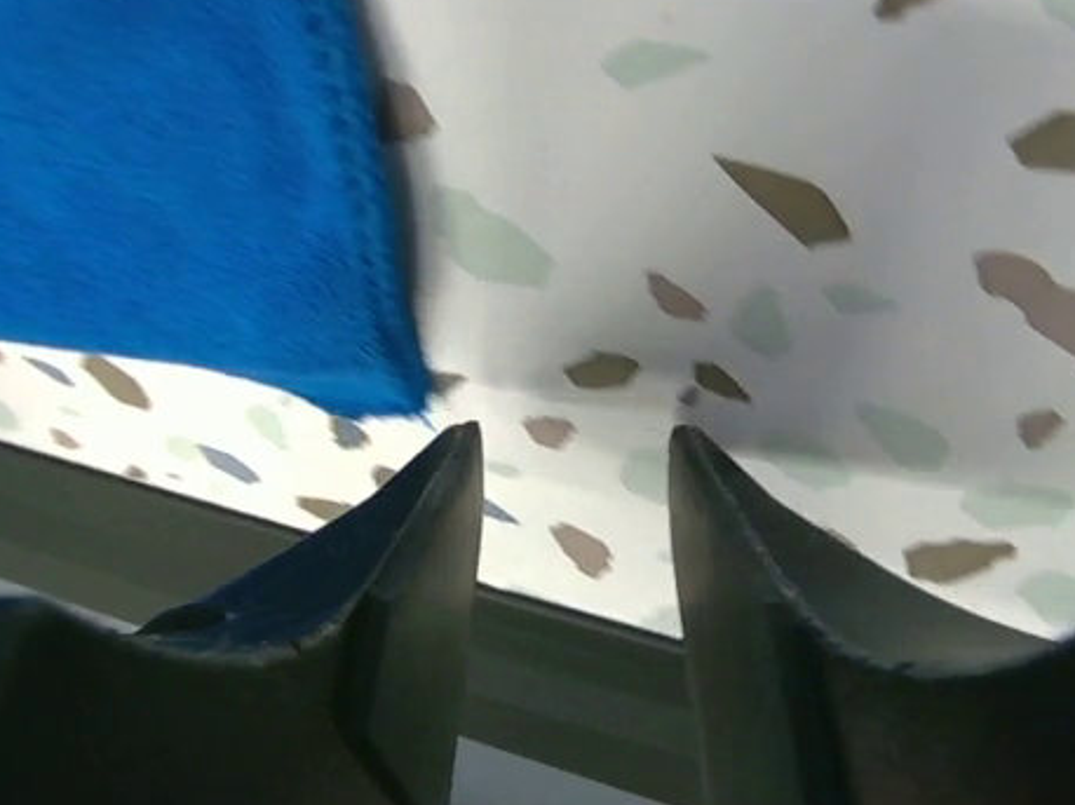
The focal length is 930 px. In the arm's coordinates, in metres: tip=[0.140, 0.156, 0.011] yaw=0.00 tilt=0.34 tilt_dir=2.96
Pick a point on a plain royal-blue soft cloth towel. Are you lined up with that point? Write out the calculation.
Plain royal-blue soft cloth towel: pixel (97, 139)
Where the gripper would land: (591, 405)
Offset right in the picture ≈ -0.076 m
Offset up in the picture ≈ 0.041 m
Picture right, in the arm's axes = (cos(yaw), sin(yaw)) = (cos(0.00), sin(0.00)) = (1.000, 0.000)
Picture up, in the arm's axes = (-sin(yaw), cos(yaw)) = (0.000, 1.000)
Move = offset right × picture right + offset up × picture up = -0.076 × (1.000, 0.000) + 0.041 × (0.000, 1.000) = (-0.076, 0.041) m
Target = tip + move = (0.140, 0.156) + (-0.076, 0.041) = (0.064, 0.197) m
Distance to move = √((-0.076)² + 0.041²) = 0.086 m
Lined up (within 0.02 m)? 0.086 ≥ 0.02, so no
